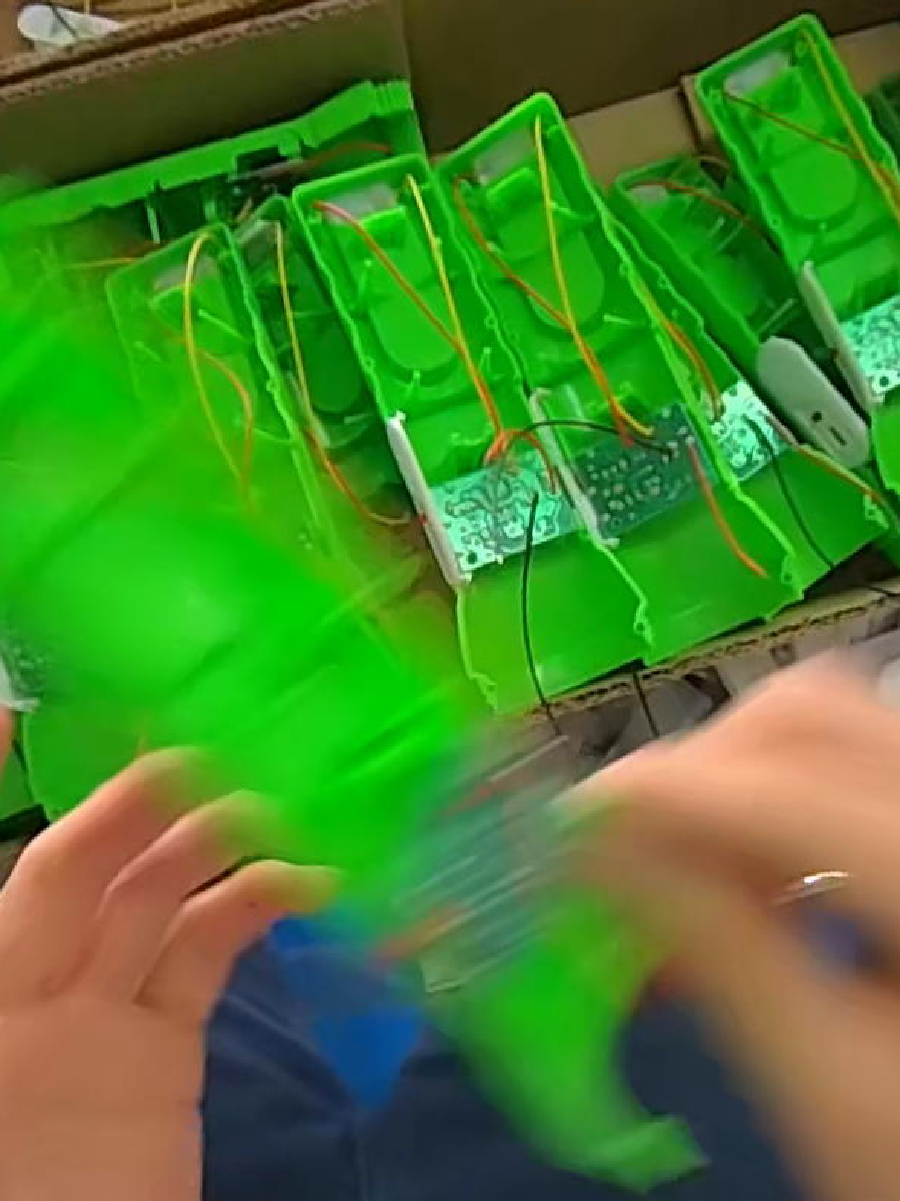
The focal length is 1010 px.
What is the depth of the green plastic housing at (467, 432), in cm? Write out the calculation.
Endpoints: (372, 163), (568, 687)
Real size ≈ 16.1 cm
Size in the image = √((568 − 372)² + (687 − 163)²) = 559 px
Distance = focal length × real size ÷ size in the image = 1010 × 16.1 ÷ 559 = 29.1 cm
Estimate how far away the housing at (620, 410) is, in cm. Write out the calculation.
Endpoints: (506, 116), (752, 621)
Real size ≈ 16.2 cm
Size in the image = √((752 − 506)² + (621 − 116)²) = 562 px
Distance = focal length × real size ÷ size in the image = 1010 × 16.2 ÷ 562 = 29.1 cm
